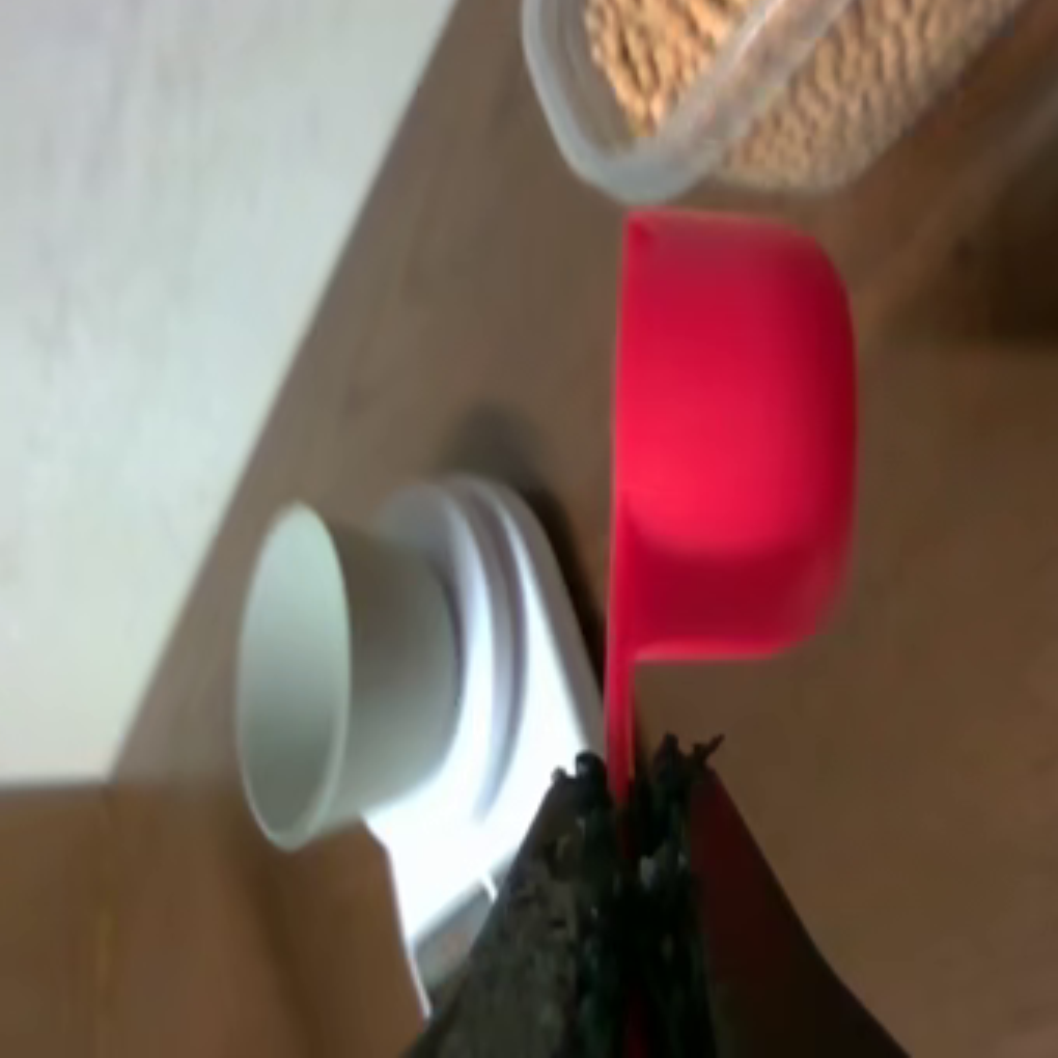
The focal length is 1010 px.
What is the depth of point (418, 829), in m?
0.393
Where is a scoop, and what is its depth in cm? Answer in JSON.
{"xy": [735, 371], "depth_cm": 10.0}
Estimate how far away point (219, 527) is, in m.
0.796
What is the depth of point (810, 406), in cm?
10.0
